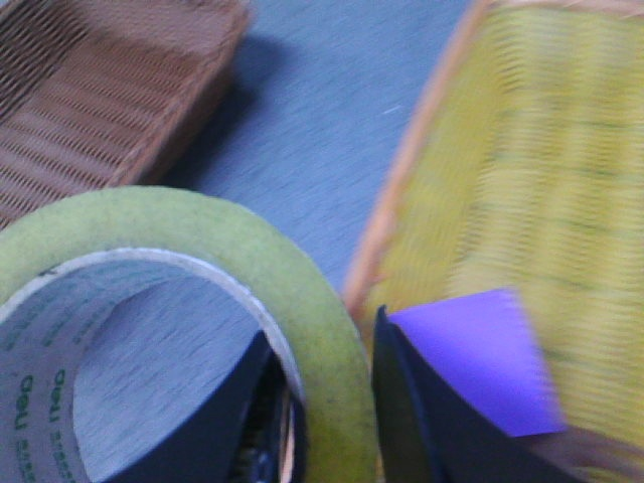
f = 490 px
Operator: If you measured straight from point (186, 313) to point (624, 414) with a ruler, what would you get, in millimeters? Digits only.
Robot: 262
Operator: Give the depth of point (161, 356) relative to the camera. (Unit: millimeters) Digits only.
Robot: 324
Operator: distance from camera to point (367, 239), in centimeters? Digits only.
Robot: 28.0
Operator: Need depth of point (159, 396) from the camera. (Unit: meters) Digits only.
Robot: 0.310
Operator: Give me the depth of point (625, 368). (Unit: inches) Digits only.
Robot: 10.5
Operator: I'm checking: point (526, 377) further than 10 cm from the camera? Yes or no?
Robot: yes
